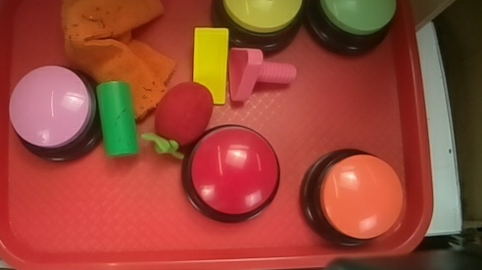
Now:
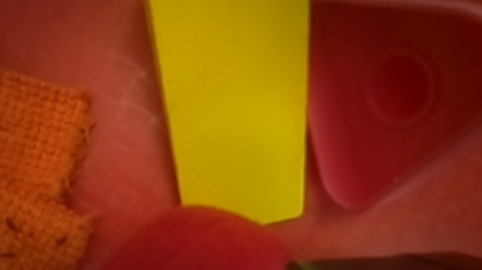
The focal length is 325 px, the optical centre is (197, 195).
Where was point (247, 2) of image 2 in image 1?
[214, 46]
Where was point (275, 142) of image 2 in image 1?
[218, 80]
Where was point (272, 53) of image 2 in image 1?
[218, 58]
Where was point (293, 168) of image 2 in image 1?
[222, 88]
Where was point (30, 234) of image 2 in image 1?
[156, 87]
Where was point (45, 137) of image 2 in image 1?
[164, 69]
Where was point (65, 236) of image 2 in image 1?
[163, 90]
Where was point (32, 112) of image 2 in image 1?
[162, 63]
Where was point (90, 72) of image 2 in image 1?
[177, 58]
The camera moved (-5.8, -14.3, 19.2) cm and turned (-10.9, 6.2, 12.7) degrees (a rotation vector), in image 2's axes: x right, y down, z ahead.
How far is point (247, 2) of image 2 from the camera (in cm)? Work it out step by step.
In image 1: (214, 46)
Lens distortion: too large to triangulate
Estimated depth ≈ 5.8 cm
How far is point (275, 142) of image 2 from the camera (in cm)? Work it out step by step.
In image 1: (218, 80)
Lens distortion: small
Without the rotation = (218, 80) rotated by (10.9, -6.2, -12.7) degrees = (148, 6)
Parallax in y = 6 − 142 = -136 px
Pixels from centre = 6 − 195 = -189 px
Depth = (focal length × move down − pixels from centre × move ahead) / parallax = (325 × (-14.3) − (-189) × 19.2) / (-136) = (-4647.5 − (-3628.8)) / (-136) = -1018.7 / (-136) = 7.5 cm
